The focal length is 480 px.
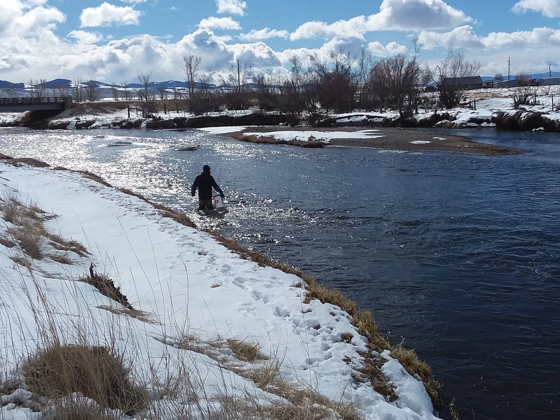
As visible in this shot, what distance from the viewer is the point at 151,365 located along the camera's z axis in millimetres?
4190

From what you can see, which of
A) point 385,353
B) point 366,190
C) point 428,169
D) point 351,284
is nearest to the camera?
point 385,353

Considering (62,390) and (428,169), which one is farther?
(428,169)

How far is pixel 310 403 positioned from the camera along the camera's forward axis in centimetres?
460

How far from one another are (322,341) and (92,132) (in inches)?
2419

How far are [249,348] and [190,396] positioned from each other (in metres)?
2.32

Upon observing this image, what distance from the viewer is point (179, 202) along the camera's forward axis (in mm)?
18811

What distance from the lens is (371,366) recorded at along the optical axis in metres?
6.06

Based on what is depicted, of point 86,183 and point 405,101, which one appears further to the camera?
point 405,101

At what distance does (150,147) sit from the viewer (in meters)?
41.1

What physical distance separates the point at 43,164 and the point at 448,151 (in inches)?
937

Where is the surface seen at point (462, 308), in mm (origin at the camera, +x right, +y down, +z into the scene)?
(3235, 1751, 8382)

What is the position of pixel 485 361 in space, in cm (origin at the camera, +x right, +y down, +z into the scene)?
(293, 217, 672)

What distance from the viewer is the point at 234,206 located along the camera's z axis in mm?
17654

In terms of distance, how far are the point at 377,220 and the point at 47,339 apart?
38.0 feet

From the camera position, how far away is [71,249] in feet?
35.1

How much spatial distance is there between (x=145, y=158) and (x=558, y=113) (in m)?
35.9

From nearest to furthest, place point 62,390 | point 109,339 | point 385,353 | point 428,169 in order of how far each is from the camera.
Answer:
point 62,390 < point 109,339 < point 385,353 < point 428,169

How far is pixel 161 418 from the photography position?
11.6 ft

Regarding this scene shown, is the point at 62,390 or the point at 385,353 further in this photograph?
the point at 385,353

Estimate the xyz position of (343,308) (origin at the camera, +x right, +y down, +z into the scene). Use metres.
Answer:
(1.04, 1.62, 7.85)

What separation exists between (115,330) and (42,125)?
80.1 m

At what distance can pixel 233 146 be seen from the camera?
130 feet
